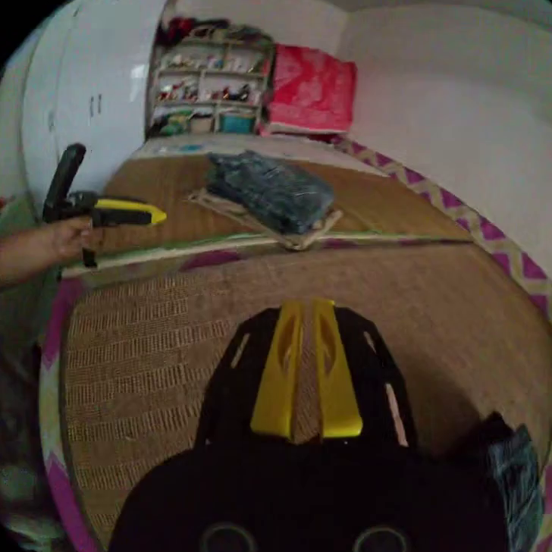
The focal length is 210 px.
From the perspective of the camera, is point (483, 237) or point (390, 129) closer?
point (483, 237)

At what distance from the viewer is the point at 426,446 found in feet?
0.944

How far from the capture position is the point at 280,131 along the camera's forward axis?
289.5 centimetres

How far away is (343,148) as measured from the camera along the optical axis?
307.2cm

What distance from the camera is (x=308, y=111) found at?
8.837 ft

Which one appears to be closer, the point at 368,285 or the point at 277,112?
the point at 368,285

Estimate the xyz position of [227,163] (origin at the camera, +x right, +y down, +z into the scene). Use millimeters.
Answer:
(-225, -500, 901)

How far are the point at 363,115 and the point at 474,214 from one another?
218.0 cm

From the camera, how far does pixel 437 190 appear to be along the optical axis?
6.023ft

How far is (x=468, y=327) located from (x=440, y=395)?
0.380 meters

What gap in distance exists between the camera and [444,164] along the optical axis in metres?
1.705

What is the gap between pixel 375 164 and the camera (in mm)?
2583

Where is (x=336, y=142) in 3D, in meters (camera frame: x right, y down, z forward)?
(0.900, -2.236, 3.130)

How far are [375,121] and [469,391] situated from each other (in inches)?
131.07

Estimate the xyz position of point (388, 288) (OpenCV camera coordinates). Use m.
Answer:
(0.379, 0.036, 0.664)

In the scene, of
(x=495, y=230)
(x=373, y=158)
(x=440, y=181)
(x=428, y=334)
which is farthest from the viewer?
(x=373, y=158)

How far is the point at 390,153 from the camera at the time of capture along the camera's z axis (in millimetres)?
2340

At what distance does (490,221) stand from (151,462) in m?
2.629

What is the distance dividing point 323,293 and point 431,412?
0.429 m

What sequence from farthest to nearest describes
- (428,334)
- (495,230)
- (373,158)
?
(373,158)
(495,230)
(428,334)

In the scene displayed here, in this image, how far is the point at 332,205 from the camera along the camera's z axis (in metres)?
1.121

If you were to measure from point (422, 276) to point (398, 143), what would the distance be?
2.397 m

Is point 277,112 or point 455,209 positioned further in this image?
point 277,112
